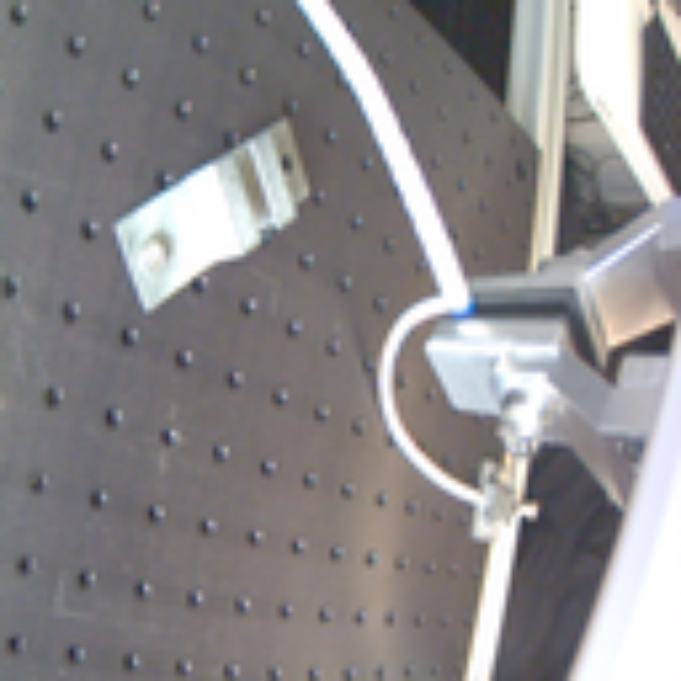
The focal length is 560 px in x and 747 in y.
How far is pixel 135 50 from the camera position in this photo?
0.666 ft

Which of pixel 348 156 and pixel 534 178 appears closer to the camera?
pixel 348 156

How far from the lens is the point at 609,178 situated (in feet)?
6.262

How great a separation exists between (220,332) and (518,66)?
346mm

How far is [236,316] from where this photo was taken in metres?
0.236

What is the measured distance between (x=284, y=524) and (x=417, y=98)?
188 mm

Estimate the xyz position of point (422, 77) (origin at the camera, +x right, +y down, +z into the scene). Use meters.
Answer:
(0.050, -0.113, 0.306)

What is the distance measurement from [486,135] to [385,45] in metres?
0.094

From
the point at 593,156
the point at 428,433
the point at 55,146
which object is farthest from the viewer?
the point at 593,156

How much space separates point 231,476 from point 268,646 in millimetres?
67

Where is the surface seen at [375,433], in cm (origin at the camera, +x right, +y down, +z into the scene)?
(2.0, 3.7, 28.7)

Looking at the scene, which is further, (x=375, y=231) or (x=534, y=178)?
(x=534, y=178)

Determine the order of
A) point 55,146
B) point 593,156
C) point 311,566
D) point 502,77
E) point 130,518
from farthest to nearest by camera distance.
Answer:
1. point 593,156
2. point 502,77
3. point 311,566
4. point 130,518
5. point 55,146

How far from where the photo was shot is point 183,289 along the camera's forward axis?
0.220 meters

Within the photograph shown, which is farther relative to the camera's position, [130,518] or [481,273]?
[481,273]

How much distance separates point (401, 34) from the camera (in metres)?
0.296

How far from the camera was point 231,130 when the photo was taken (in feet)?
0.760

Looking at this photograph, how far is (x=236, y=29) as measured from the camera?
231 mm

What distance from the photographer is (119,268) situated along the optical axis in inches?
7.98

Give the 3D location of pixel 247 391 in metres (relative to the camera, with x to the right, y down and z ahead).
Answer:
(-0.038, 0.017, 0.239)

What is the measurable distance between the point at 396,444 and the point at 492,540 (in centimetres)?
10.9

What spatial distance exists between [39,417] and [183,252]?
0.074 m

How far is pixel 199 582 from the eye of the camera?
22.5cm
